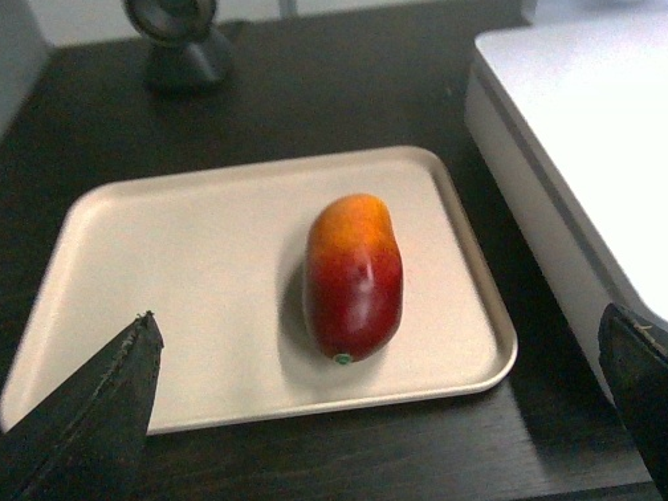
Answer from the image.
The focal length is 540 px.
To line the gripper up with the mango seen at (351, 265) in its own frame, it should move 1cm right and 10cm down.
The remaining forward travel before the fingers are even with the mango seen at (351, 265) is 17cm.
